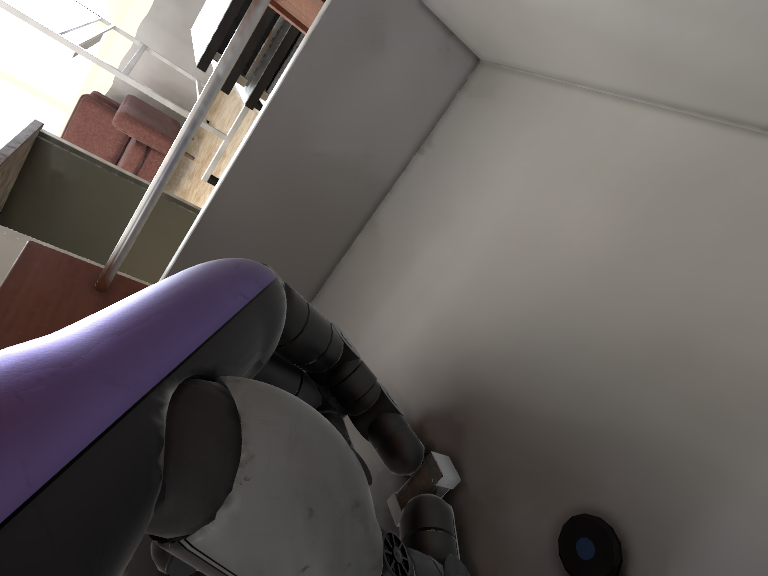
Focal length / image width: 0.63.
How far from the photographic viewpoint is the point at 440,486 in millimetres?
253

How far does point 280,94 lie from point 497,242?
20.1cm

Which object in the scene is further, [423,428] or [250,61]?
[250,61]

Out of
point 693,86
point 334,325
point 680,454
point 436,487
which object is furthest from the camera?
point 334,325

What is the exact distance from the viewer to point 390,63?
38.7 cm

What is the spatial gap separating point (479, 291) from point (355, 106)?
193 millimetres

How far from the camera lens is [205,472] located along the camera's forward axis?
115 mm

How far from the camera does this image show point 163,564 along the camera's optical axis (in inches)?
7.63

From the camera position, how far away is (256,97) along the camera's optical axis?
1419mm

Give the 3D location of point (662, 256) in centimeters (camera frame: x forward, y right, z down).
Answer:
(22.1, 12.5, -1.4)

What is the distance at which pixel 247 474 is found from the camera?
12.0 centimetres

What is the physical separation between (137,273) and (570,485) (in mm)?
1735

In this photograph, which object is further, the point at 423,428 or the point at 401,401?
the point at 401,401

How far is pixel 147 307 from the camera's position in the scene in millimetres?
136

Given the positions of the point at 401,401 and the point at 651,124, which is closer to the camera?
the point at 651,124

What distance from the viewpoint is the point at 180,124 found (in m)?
4.465

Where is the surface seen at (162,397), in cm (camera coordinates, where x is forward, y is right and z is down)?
(11.5, -5.2, 2.6)

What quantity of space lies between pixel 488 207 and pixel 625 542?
0.207 metres

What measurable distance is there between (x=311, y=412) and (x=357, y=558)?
0.151 ft

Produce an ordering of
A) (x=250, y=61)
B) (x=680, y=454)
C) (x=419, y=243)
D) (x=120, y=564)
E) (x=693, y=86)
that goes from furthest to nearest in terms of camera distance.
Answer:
1. (x=250, y=61)
2. (x=419, y=243)
3. (x=693, y=86)
4. (x=680, y=454)
5. (x=120, y=564)

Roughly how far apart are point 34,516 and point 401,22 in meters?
0.387

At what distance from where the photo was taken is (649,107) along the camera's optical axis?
0.259 metres

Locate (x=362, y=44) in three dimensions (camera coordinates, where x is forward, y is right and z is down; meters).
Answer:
(0.373, -0.016, -0.185)
